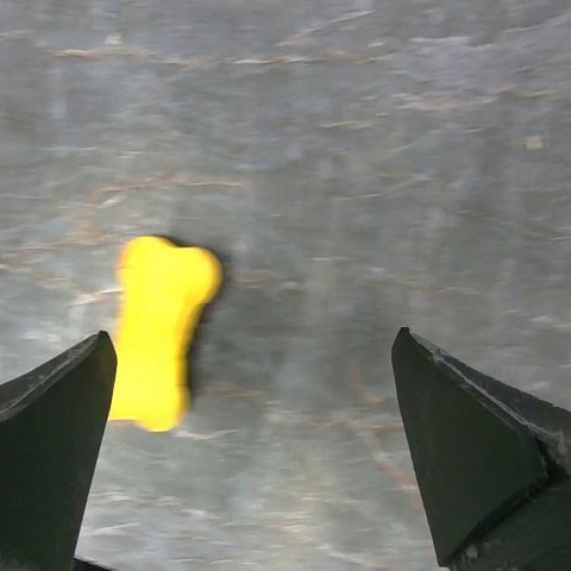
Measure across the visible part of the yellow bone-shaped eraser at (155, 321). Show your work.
Physical size: about 6.8 cm
Opposite edges: (129, 419), (176, 246)
Apparent size = sqrt((176 - 129)^2 + (419 - 246)^2) = 179 px
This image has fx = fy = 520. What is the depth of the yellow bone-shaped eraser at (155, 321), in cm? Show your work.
Depth = focal length * physical size / apparent size = 520 * 6.8 / 179 = 19.8 cm
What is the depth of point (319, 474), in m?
0.21
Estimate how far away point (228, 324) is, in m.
0.21
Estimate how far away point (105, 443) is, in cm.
21.6
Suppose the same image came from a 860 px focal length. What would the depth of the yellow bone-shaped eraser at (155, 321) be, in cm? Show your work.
Depth = focal length * physical size / apparent size = 860 * 6.8 / 179 = 32.7 cm
